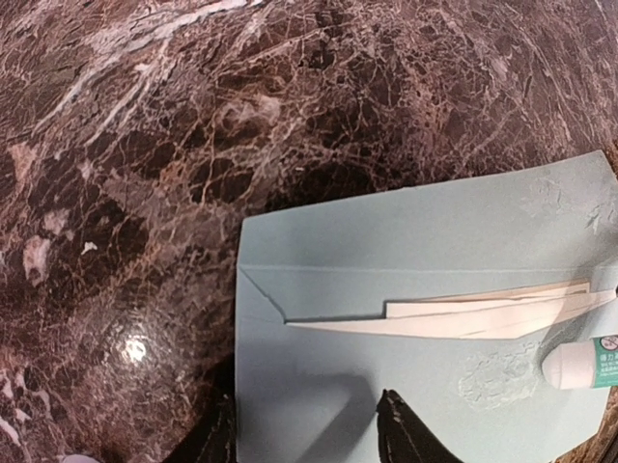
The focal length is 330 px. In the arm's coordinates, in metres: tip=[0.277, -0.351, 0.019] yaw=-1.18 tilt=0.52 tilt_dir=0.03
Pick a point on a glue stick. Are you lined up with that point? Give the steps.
Glue stick: at (575, 366)
Where the gripper would land: (305, 401)
Gap right in the picture ≈ 0.112 m
Gap up in the picture ≈ -0.004 m
Picture right, in the arm's axes = (cos(yaw), sin(yaw)) = (cos(-1.18), sin(-1.18)) = (0.381, -0.925)
Picture up, in the arm's axes = (-sin(yaw), cos(yaw)) = (0.925, 0.381)
Move = gap right · picture right + gap up · picture up = 0.112 · (0.381, -0.925) + (-0.004) · (0.925, 0.381) = (0.039, -0.105) m
Target = tip + move = (0.277, -0.351) + (0.039, -0.105) = (0.316, -0.456) m
Length of the move = √(0.039² + (-0.105)²) = 0.112 m
Lined up (within 0.02 m)? 0.112 ≥ 0.02, so no
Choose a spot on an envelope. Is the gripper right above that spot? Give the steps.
Envelope: at (329, 262)
Where the gripper would land: (305, 401)
Gap right in the picture ≈ 0.009 m
Gap up in the picture ≈ 0.045 m
Picture right, in the arm's axes = (cos(yaw), sin(yaw)) = (cos(-1.18), sin(-1.18)) = (0.381, -0.925)
Picture up, in the arm's axes = (-sin(yaw), cos(yaw)) = (0.925, 0.381)
Move = gap right · picture right + gap up · picture up = 0.009 · (0.381, -0.925) + 0.045 · (0.925, 0.381) = (0.045, 0.009) m
Target = tip + move = (0.277, -0.351) + (0.045, 0.009) = (0.322, -0.342) m
Length of the move = √(0.045² + 0.009²) = 0.046 m
Lined up (within 0.02 m)? 0.046 ≥ 0.02, so no
